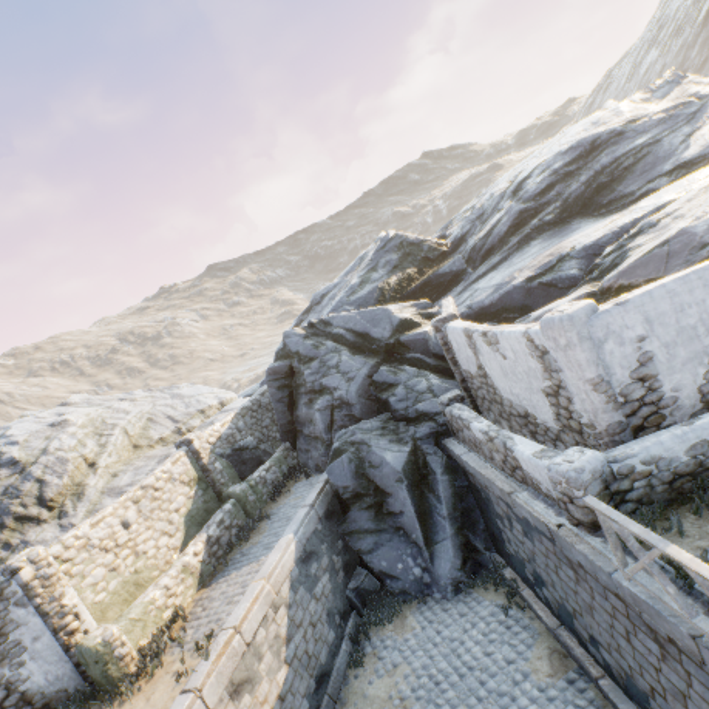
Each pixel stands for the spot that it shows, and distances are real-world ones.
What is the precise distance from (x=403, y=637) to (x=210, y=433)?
8765 millimetres

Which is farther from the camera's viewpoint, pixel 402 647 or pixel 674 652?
pixel 402 647

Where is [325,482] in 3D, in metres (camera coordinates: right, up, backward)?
(-0.90, -4.00, -15.21)

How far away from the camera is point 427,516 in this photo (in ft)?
44.8

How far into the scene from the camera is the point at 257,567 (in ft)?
39.6

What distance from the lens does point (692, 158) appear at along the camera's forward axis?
16.8 m

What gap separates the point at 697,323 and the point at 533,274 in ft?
29.1

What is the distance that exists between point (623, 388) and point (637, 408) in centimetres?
41

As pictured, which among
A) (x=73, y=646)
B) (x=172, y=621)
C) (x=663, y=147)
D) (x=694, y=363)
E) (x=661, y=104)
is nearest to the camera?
(x=694, y=363)

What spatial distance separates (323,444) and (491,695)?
28.6 feet

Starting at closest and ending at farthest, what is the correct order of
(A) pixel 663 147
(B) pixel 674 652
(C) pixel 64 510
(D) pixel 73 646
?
(B) pixel 674 652 → (D) pixel 73 646 → (C) pixel 64 510 → (A) pixel 663 147

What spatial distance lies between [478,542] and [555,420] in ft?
17.9

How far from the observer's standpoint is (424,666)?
11.0m

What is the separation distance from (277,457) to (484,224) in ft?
47.8

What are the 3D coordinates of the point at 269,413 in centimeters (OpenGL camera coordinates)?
(-348, -245, -2033)

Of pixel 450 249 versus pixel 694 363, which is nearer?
pixel 694 363

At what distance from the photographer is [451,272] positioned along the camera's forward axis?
71.8 ft

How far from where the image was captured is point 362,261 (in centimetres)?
2560

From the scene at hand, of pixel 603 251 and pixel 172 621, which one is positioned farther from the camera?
pixel 603 251

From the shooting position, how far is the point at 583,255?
51.3 feet

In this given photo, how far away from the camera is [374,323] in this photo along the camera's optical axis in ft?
56.9

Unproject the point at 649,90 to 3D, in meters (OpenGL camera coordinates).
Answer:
(13.47, 11.99, -22.84)

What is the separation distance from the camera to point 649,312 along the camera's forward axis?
24.5 ft
